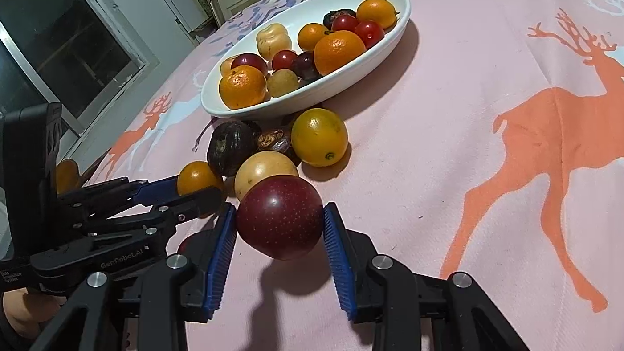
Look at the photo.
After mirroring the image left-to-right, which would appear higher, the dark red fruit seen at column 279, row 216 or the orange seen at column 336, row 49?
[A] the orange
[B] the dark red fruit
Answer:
A
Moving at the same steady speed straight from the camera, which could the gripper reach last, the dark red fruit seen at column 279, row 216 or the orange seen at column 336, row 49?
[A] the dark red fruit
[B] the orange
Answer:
B
